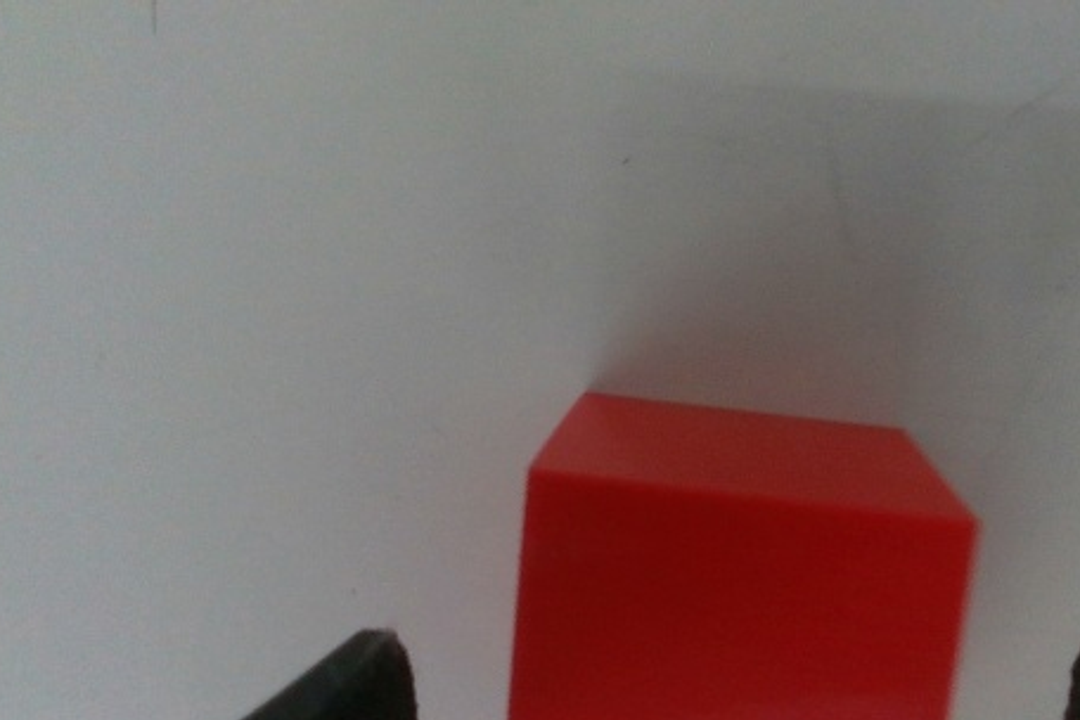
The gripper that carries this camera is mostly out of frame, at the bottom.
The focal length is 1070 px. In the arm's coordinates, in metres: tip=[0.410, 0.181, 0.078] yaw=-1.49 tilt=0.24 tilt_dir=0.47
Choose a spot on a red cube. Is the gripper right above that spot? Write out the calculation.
Red cube: pixel (735, 621)
Spot straight below the gripper: (743, 698)
Error right in the image ≈ -0.001 m
Error up in the image ≈ 0.009 m
Image right, in the arm's axes = (cos(yaw), sin(yaw)) = (cos(-1.49), sin(-1.49)) = (0.081, -0.997)
Image up, in the arm's axes = (-sin(yaw), cos(yaw)) = (0.997, 0.081)
Move = error right × image right + error up × image up = -0.001 × (0.081, -0.997) + 0.009 × (0.997, 0.081) = (0.009, 0.002) m
Target = tip + move = (0.410, 0.181) + (0.009, 0.002) = (0.419, 0.183) m
Length of the move = √(0.009² + 0.002²) = 0.009 m
Lined up (within 0.02 m)? 0.009 < 0.02, so yes
